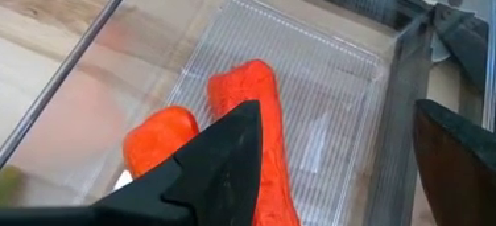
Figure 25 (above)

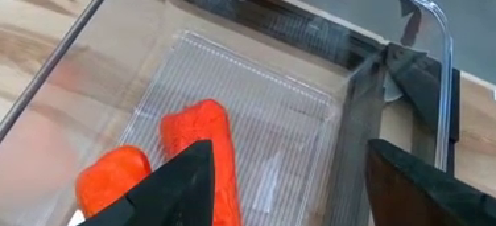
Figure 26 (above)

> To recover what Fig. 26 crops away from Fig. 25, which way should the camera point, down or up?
down
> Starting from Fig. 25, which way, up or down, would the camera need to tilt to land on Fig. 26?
up
